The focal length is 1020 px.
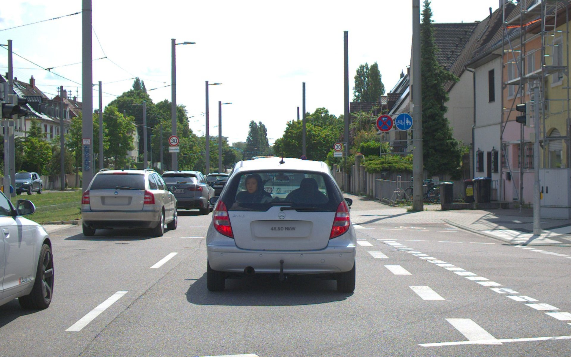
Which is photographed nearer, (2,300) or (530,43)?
(2,300)

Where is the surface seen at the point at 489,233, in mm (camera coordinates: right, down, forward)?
(4972, 1416, 24544)

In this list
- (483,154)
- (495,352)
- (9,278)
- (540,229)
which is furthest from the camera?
(483,154)

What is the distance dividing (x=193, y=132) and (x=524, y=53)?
22.9 metres

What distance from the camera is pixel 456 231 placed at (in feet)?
83.7

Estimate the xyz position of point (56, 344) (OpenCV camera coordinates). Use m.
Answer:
(-1.81, 1.34, 8.12)

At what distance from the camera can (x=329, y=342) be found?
8.40 m

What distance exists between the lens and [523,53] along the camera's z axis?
1545 inches

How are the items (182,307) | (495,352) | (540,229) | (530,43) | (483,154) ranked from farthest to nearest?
1. (483,154)
2. (530,43)
3. (540,229)
4. (182,307)
5. (495,352)

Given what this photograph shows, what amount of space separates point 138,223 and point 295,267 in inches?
417

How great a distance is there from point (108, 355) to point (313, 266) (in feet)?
12.3

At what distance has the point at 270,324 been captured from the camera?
9.42 m

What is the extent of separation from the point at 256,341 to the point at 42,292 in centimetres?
260

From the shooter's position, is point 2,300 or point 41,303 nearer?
point 2,300

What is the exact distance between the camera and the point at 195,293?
11.6 meters

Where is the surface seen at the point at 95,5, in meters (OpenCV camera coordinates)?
(-5.86, -5.23, 31.70)

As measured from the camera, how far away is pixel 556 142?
29.3 m

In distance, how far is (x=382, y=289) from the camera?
1231 centimetres

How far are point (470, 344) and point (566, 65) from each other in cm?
2660

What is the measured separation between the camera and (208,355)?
7.81 m

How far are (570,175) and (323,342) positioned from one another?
21412mm

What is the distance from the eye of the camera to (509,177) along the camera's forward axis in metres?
40.7

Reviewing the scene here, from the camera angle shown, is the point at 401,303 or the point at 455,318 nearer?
the point at 455,318
